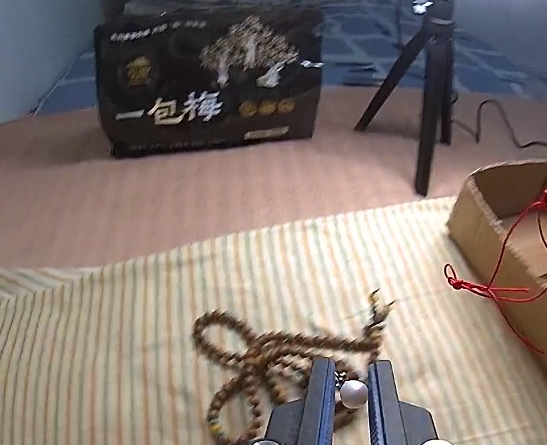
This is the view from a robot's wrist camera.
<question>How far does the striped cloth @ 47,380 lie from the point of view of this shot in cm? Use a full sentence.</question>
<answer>The z-distance from the camera to the striped cloth @ 47,380 is 23.9 cm.</answer>
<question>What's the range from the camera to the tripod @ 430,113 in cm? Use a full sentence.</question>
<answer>The depth of the tripod @ 430,113 is 37.4 cm.</answer>
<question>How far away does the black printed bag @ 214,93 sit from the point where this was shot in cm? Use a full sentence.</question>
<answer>In this image, the depth of the black printed bag @ 214,93 is roughly 41.0 cm.</answer>
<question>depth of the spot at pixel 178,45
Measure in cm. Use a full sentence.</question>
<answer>Along the camera's viewing axis, the spot at pixel 178,45 is 37.8 cm out.</answer>
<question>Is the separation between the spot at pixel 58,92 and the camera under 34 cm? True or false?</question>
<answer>False.</answer>
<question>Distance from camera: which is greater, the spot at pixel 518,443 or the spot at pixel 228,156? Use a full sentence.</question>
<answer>Of the spot at pixel 518,443 and the spot at pixel 228,156, the more distant from the viewpoint is the spot at pixel 228,156.</answer>
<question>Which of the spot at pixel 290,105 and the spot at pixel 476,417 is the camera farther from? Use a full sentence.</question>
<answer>Between the spot at pixel 290,105 and the spot at pixel 476,417, the object deeper in the scene is the spot at pixel 290,105.</answer>
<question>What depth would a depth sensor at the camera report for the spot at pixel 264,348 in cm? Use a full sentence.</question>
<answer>The depth of the spot at pixel 264,348 is 26.3 cm.</answer>
